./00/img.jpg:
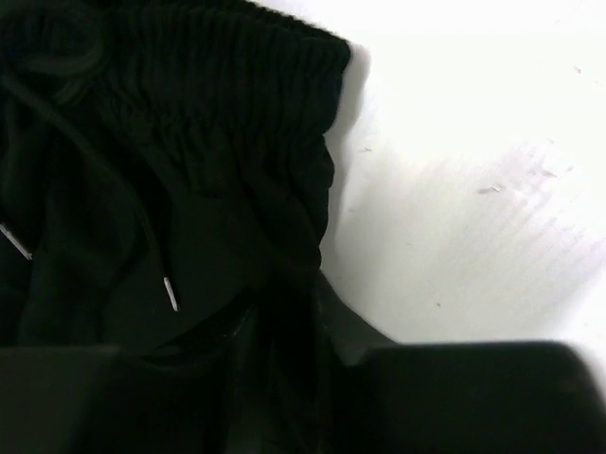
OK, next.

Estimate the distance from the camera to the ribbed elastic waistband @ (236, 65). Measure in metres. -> 0.120
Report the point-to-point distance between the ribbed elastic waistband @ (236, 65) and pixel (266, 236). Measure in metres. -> 0.058
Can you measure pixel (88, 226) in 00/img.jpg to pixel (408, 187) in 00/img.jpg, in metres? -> 0.135
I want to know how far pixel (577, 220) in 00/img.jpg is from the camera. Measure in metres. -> 0.112
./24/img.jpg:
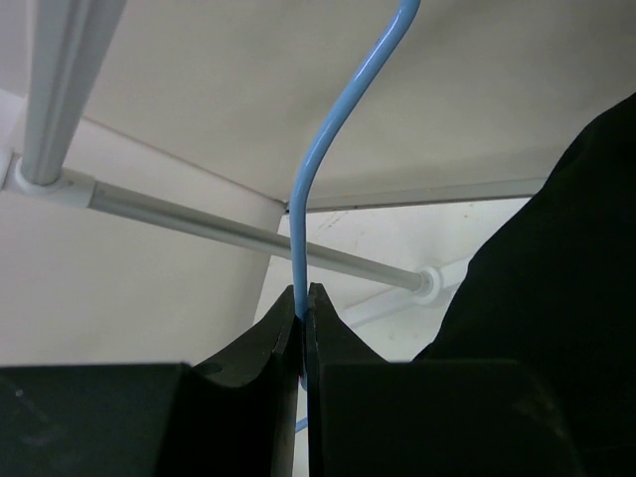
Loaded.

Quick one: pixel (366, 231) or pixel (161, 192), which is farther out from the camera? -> pixel (161, 192)
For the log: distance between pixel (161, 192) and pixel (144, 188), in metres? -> 0.036
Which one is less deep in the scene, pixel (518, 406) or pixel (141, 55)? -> pixel (518, 406)
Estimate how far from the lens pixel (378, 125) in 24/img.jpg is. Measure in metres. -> 0.474
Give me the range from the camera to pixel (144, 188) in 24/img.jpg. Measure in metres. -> 0.830
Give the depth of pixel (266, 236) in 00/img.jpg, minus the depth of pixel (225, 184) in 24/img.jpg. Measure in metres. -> -0.807
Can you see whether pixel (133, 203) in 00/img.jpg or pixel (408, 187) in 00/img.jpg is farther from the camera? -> pixel (133, 203) in 00/img.jpg
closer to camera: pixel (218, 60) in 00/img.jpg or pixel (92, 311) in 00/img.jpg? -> pixel (218, 60) in 00/img.jpg
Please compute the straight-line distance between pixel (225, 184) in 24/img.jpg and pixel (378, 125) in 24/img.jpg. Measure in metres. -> 0.555
